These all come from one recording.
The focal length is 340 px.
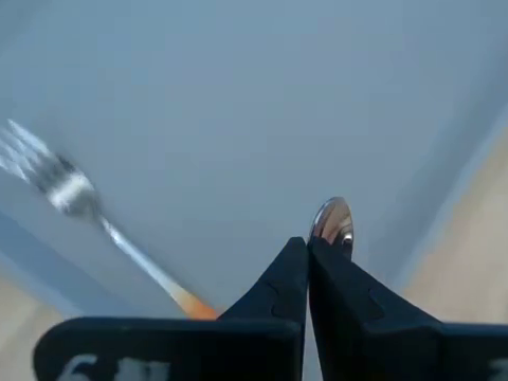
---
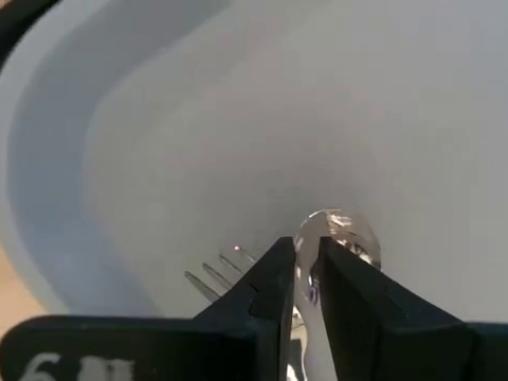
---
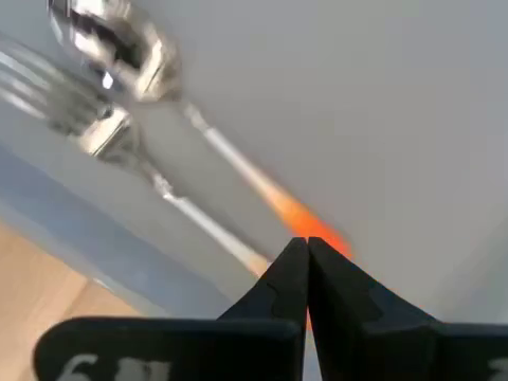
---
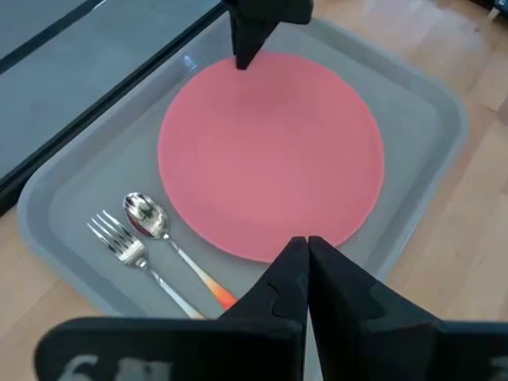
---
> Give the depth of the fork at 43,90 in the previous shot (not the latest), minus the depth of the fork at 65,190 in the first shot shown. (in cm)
-6.8 cm
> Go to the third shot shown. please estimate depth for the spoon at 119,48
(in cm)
15.7 cm
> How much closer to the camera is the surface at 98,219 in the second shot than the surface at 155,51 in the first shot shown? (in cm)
11.4 cm
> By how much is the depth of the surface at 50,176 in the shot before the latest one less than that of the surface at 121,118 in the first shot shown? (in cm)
7.4 cm
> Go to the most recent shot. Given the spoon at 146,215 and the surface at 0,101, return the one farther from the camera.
the surface at 0,101
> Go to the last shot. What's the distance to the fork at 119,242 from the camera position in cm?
36.2 cm
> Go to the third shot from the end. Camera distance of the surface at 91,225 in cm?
13.6 cm
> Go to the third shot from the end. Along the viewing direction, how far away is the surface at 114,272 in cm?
13.6 cm
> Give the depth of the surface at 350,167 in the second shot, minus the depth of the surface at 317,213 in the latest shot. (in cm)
-23.3 cm
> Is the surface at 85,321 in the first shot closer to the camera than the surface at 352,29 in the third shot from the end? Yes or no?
yes
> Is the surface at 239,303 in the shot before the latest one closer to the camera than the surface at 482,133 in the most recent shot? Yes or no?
yes
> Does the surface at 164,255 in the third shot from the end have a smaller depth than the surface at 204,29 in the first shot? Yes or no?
yes
